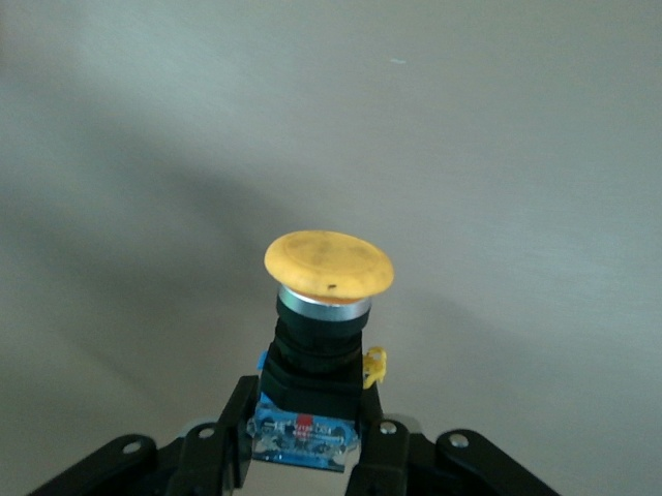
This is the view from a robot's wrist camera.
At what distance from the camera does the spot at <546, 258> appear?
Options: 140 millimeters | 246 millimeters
246 millimeters
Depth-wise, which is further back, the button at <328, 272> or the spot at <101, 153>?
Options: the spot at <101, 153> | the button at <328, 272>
the spot at <101, 153>
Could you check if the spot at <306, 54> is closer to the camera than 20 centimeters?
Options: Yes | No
No
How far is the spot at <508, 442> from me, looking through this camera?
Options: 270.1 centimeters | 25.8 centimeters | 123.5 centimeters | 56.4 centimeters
25.8 centimeters
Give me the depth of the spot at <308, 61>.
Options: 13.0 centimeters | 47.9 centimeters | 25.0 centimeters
25.0 centimeters
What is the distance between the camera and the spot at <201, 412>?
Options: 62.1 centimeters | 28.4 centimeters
28.4 centimeters
